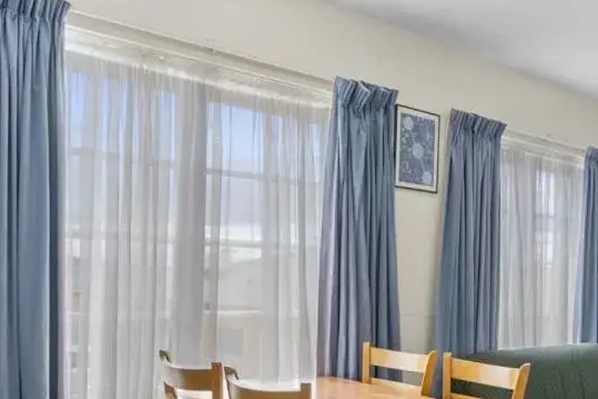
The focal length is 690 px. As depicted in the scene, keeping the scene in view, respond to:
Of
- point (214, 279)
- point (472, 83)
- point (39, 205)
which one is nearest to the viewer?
point (39, 205)

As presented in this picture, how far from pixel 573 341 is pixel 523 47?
2071 millimetres

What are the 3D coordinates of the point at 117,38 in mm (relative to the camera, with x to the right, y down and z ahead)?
(-696, -618, 2948)

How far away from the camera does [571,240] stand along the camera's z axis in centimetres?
472

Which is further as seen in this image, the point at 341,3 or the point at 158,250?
the point at 341,3

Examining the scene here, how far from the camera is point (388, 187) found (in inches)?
141

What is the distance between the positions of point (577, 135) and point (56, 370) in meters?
3.71

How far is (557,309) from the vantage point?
15.0 ft

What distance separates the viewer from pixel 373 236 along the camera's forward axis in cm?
349

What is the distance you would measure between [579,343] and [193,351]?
2.79 m

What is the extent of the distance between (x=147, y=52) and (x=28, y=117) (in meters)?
0.60

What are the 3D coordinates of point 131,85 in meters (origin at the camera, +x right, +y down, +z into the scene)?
(-0.66, -0.45, 2.99)

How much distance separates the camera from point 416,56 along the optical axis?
12.7 ft

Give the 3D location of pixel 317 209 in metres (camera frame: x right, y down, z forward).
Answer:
(0.10, 0.06, 3.45)

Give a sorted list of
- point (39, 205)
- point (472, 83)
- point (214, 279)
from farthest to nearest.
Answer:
1. point (472, 83)
2. point (214, 279)
3. point (39, 205)

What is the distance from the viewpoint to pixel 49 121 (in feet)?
8.87

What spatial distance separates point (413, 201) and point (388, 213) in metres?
0.31

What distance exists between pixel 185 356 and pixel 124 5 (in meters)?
1.44

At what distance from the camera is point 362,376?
333cm

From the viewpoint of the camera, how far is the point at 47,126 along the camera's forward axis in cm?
269

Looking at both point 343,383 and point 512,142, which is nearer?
point 343,383

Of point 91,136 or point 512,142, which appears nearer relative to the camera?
point 91,136

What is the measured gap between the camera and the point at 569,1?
10.9 feet
